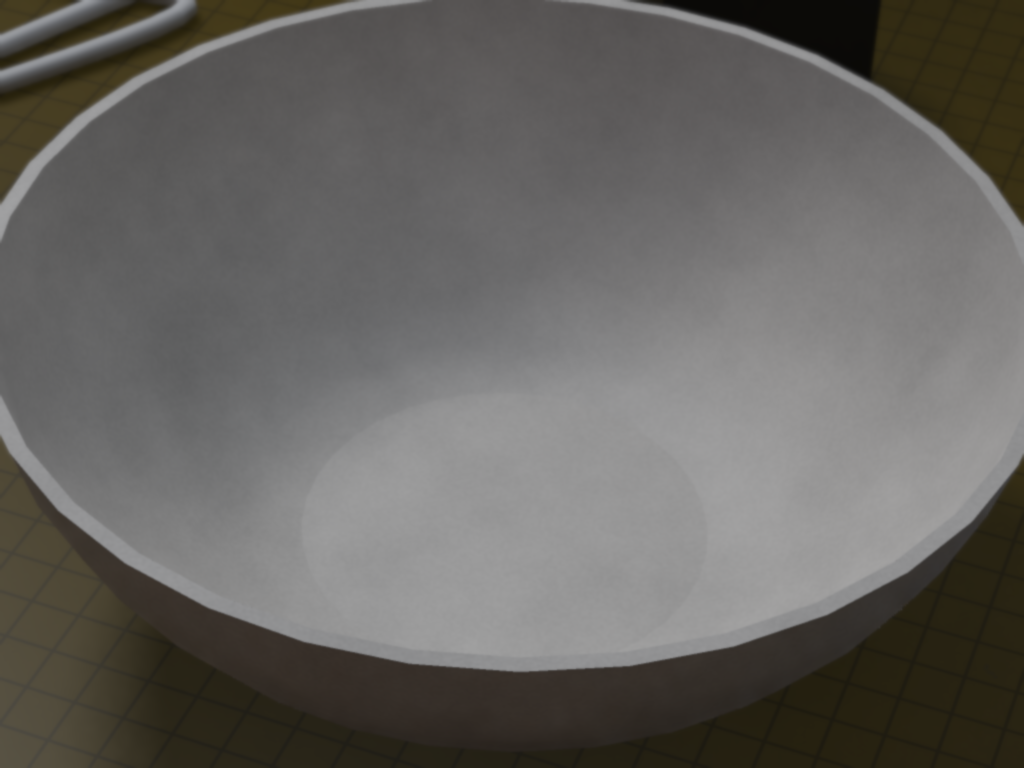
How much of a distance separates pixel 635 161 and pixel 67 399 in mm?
134

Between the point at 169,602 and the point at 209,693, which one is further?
the point at 209,693

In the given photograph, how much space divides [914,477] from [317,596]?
0.114m

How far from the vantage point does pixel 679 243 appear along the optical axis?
554 millimetres

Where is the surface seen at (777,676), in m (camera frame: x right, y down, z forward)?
(0.043, 0.047, 0.430)

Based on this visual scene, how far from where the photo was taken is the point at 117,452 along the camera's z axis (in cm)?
50.1

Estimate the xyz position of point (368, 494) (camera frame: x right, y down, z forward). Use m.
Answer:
(-0.028, 0.022, 0.524)

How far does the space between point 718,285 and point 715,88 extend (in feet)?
0.132

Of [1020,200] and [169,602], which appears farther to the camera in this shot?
[1020,200]

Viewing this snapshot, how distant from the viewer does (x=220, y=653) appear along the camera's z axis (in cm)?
42.7

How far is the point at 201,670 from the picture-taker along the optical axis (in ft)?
1.616

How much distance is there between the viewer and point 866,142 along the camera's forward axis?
0.530m

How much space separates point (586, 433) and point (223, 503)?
7.6 centimetres

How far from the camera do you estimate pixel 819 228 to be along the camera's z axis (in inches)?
21.23

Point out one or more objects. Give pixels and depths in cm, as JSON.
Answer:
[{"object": "bowl", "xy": [510, 362], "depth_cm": 55.3}]

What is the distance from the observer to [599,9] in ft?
1.802

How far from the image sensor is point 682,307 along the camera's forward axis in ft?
1.811

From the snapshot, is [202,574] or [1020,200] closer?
[202,574]
